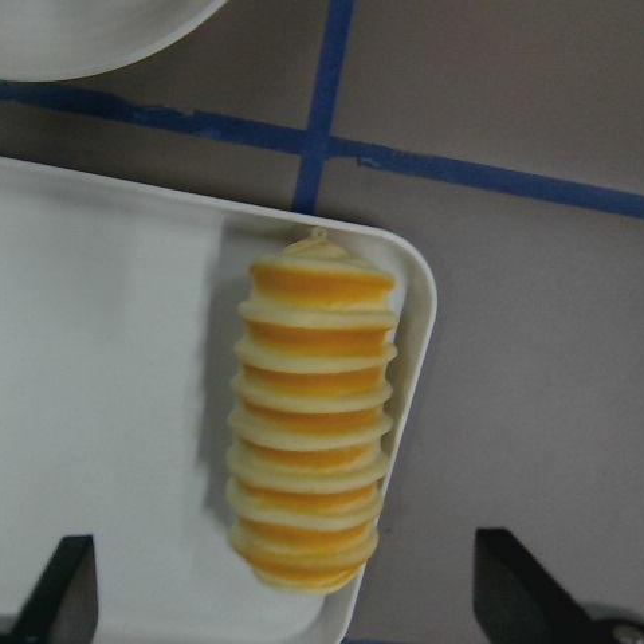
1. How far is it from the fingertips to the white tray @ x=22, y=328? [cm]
15.8 cm
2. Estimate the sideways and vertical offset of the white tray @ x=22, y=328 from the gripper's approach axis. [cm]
left by 10.3 cm, up by 4.3 cm
